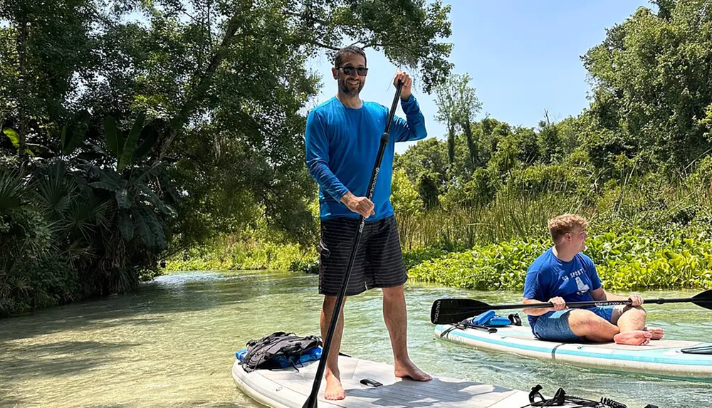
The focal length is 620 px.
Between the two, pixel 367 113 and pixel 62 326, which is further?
pixel 62 326

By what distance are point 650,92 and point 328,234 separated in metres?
26.3

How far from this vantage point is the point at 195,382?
15.8 feet

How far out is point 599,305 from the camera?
14.6 feet

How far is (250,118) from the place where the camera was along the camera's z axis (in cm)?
1533

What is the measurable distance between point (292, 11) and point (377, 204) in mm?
15530

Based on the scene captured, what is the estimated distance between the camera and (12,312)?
1070cm

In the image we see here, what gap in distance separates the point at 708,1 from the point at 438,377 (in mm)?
28769

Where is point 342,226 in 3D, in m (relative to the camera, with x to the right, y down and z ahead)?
(-0.07, 0.12, 3.46)

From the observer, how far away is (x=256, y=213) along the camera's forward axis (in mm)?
19156

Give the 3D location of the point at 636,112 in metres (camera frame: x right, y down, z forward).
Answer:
(11.89, -3.87, 26.42)

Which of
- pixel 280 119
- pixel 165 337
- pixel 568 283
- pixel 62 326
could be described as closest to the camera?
pixel 568 283

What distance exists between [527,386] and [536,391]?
1.52m

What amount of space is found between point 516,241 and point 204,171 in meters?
9.26

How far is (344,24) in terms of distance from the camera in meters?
17.7

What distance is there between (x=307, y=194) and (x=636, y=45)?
56.0ft

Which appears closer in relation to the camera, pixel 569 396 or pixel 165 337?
pixel 569 396

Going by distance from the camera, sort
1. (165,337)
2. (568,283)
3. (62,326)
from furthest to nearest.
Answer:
(62,326)
(165,337)
(568,283)

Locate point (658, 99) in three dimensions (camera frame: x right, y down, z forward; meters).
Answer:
(12.47, -4.31, 25.62)

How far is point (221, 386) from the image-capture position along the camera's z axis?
15.0ft

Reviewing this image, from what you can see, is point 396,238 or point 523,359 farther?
point 523,359

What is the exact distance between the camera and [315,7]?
1794 centimetres

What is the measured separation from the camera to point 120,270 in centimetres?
1464
